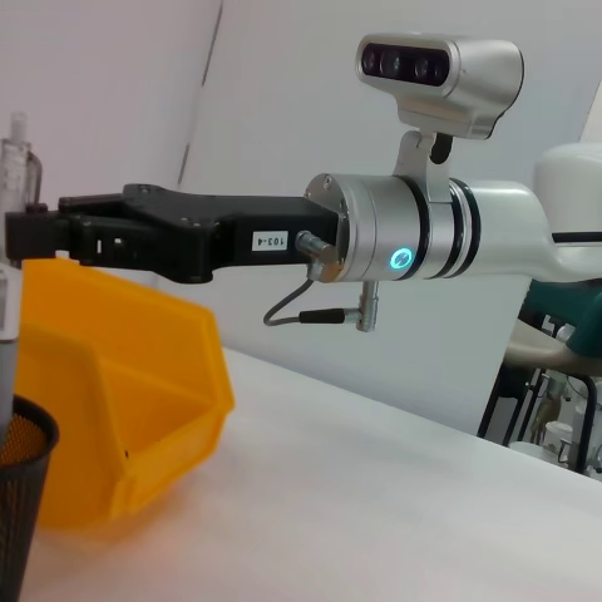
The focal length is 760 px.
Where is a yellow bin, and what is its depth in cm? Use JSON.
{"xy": [127, 378], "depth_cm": 54.0}
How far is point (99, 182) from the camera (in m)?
0.698
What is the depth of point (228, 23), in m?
0.798
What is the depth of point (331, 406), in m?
0.773
